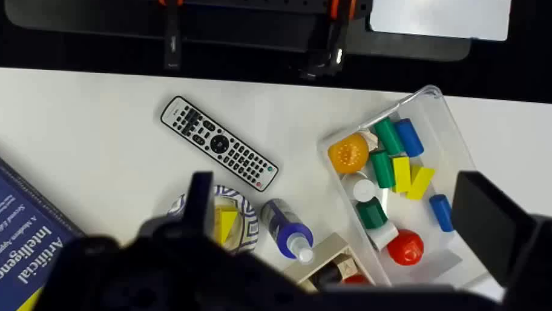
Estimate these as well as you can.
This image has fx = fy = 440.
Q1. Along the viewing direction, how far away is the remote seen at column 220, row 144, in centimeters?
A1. roughly 71 cm

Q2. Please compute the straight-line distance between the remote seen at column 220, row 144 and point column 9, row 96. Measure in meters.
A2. roughly 0.32 m

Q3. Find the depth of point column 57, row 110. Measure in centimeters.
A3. roughly 66 cm

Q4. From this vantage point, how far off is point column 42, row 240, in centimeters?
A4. roughly 62 cm

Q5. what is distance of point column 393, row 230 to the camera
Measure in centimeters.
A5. roughly 79 cm

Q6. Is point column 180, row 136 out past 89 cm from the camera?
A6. no

